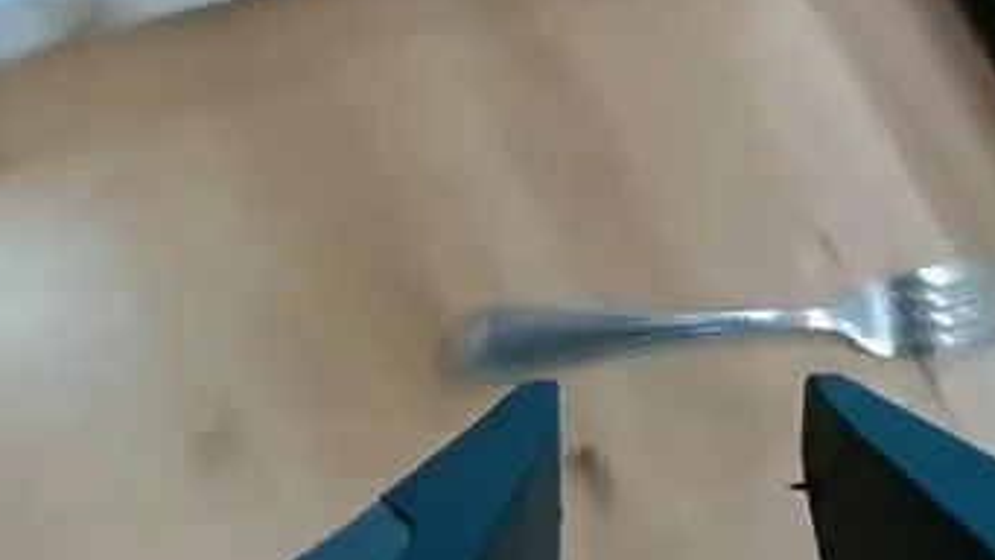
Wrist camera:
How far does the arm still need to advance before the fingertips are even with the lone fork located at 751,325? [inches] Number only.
7
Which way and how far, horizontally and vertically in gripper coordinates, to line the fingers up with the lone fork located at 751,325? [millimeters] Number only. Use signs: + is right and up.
[35, -68]
